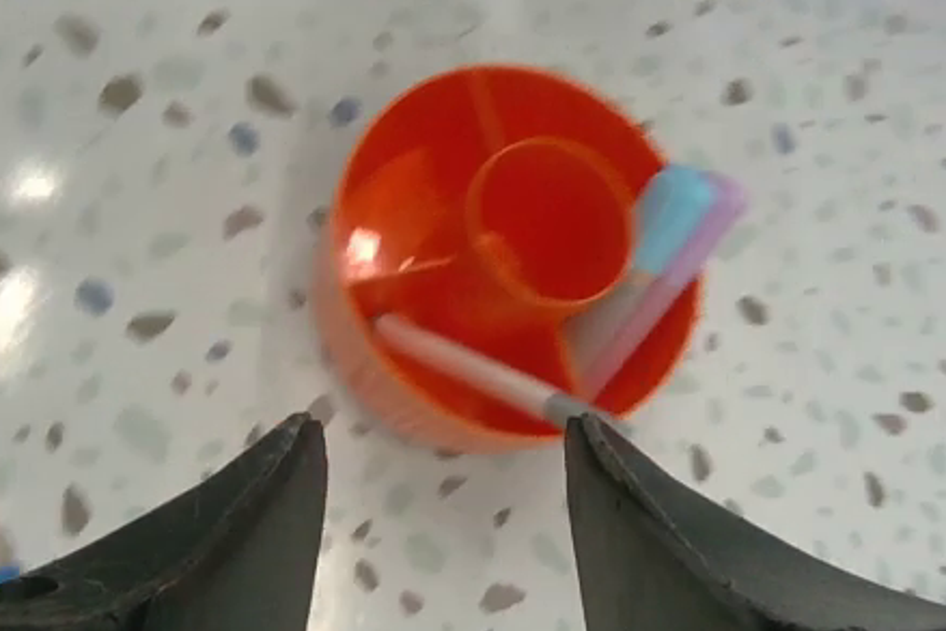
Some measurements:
What's the approach-axis offset to the lilac marker seen at column 718, row 220 from the fingertips? (Unit: mm) Reply in plain English.

The along-axis distance from the fingertips to the lilac marker seen at column 718, row 220 works out to 155 millimetres.

how far left or right do the fingers have to go to be in line with the lilac marker seen at column 718, row 220
(Unit: mm) Reply in plain English.

The TCP must translate sideways to align with the lilac marker seen at column 718, row 220, by 103 millimetres to the right.

